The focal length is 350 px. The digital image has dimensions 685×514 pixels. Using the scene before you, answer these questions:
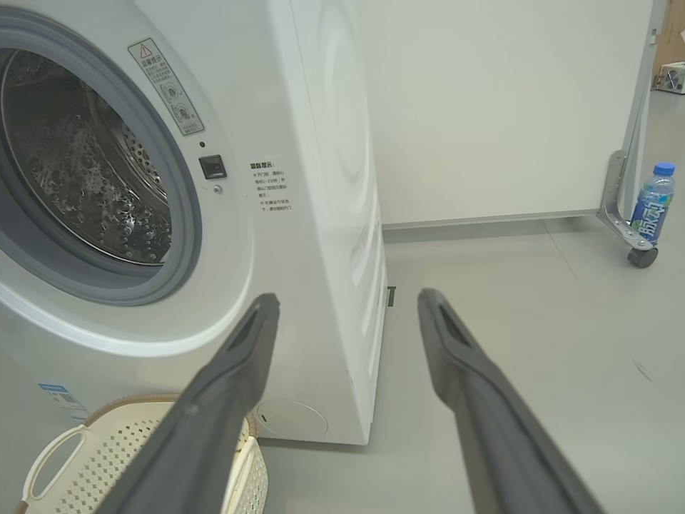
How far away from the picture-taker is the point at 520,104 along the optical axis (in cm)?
73.1

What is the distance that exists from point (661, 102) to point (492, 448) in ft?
7.63

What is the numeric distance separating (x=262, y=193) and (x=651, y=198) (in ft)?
2.84

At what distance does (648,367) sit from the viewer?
0.57m

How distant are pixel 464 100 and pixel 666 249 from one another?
60.4 cm

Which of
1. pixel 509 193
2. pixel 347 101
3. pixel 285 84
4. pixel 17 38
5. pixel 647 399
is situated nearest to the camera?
pixel 285 84

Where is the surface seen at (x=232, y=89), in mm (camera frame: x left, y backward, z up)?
(87, -273, 132)

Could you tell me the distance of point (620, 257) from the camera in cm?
80.7

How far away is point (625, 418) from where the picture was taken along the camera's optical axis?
1.673ft

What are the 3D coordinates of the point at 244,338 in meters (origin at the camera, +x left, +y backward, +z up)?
(0.025, -0.088, -0.020)

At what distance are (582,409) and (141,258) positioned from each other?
2.398ft

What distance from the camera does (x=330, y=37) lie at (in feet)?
1.15

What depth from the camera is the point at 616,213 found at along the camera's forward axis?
821mm

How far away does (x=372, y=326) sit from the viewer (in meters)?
0.60

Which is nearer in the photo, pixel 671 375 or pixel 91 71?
pixel 91 71

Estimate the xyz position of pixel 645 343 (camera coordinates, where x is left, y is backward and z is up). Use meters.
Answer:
(-0.549, -0.609, -0.158)

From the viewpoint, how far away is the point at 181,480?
0.180 feet

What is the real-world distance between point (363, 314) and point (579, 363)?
0.41 m

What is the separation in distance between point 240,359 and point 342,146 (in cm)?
36.3

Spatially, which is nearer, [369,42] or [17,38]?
[17,38]

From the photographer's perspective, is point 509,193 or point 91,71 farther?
point 509,193

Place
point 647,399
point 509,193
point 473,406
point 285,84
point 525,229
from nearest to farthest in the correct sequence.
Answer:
point 473,406 → point 285,84 → point 647,399 → point 509,193 → point 525,229

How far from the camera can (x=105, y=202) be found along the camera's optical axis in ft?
1.75
